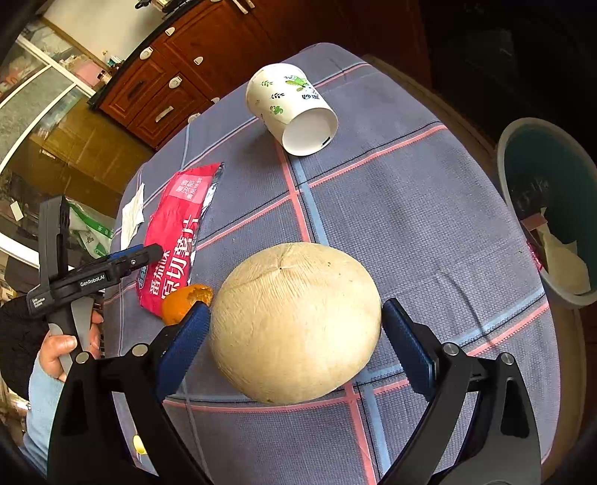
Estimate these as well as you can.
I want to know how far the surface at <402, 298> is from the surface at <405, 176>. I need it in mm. Approximately 89 mm.
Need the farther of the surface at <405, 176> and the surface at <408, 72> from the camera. The surface at <408, 72>.
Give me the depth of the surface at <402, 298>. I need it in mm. Approximately 127 mm.
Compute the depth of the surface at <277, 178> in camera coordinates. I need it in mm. Approximately 210 mm.
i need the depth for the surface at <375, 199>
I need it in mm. Approximately 158 mm.
